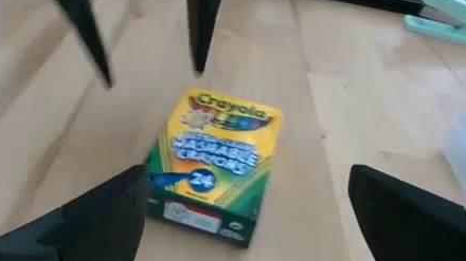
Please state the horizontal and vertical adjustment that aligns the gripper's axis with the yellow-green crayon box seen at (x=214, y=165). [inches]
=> left: 0.4, then down: 1.5
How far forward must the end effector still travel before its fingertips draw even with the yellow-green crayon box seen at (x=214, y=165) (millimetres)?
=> 78
